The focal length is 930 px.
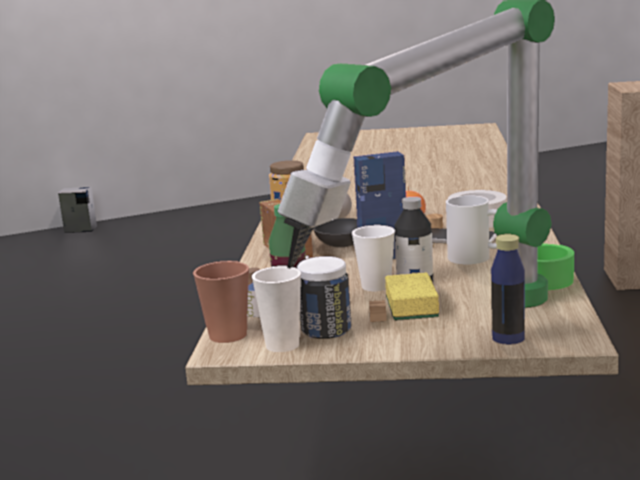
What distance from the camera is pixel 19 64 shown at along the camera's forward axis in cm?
425.9

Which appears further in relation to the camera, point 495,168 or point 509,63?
point 495,168

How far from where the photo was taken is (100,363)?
2918 mm

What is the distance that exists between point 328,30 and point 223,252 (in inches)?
56.70

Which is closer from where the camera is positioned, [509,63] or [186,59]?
[509,63]

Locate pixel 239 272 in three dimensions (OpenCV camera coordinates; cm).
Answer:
(-12.0, 4.9, 139.7)

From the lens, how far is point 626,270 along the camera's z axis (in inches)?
125.29

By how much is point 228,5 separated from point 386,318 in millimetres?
3401

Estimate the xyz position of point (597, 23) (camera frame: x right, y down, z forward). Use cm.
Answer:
(156.5, -122.1, 527.1)

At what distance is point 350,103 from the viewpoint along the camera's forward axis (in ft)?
3.534

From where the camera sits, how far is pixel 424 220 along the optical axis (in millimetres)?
1521

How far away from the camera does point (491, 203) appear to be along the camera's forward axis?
1.817 meters

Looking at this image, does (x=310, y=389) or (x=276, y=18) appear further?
(x=276, y=18)

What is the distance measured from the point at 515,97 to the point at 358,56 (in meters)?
3.556

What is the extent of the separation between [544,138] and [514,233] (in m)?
4.110

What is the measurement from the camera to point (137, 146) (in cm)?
454.2

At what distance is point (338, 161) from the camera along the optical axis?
43.58 inches

